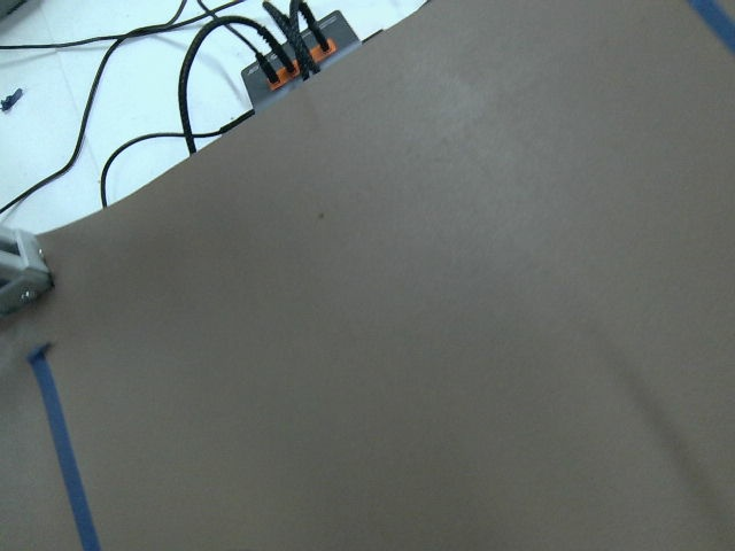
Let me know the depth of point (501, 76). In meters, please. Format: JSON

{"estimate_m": 0.281}

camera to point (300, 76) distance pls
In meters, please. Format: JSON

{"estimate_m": 0.394}

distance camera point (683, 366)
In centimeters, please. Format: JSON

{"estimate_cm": 22.9}

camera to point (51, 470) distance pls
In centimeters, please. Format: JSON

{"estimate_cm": 29.2}

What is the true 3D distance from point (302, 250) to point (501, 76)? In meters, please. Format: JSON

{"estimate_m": 0.140}

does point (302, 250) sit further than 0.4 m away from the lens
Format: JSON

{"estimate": false}

